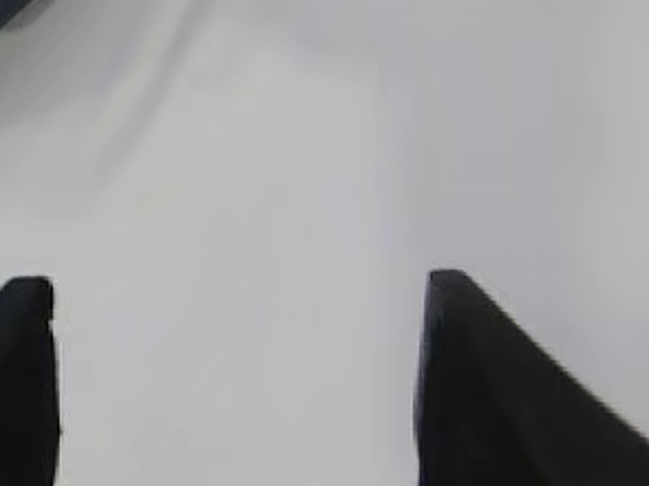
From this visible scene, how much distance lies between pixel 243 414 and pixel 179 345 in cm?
4.0

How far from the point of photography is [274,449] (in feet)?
1.527

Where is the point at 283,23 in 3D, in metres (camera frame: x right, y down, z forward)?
(-0.020, -0.109, 0.533)

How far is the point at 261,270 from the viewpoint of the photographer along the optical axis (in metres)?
0.490

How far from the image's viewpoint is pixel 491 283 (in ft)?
1.627

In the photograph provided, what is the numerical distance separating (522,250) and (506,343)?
40.5cm

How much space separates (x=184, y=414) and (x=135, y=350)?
3.5cm

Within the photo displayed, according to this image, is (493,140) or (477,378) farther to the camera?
(493,140)

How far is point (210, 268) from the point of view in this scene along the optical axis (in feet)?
1.604

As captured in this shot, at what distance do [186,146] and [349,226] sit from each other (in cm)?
8.5

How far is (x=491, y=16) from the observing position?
54.2 cm

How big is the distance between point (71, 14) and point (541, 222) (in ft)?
0.815

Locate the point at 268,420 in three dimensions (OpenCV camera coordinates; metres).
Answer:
(-0.024, 0.074, 0.469)

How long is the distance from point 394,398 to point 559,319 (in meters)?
0.082

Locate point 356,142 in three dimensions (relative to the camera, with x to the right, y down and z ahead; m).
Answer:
(0.015, -0.047, 0.514)

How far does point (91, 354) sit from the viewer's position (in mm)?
473

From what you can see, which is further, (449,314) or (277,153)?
(277,153)

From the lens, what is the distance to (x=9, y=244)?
48.5 centimetres

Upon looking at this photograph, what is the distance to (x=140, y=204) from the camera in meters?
0.496

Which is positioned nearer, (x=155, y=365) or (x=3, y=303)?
(x=3, y=303)

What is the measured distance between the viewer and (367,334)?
48.4 centimetres
